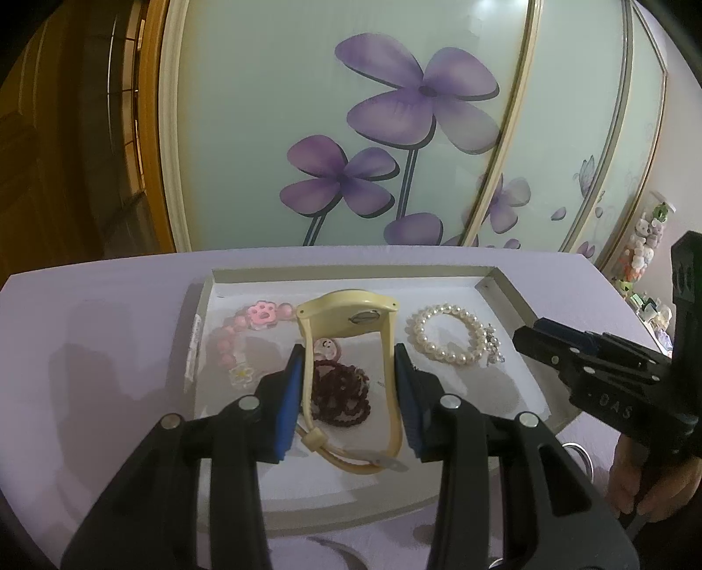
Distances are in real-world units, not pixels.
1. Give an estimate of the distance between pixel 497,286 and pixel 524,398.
5.3 inches
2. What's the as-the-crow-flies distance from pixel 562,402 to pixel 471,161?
25.4 inches
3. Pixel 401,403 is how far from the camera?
3.6 inches
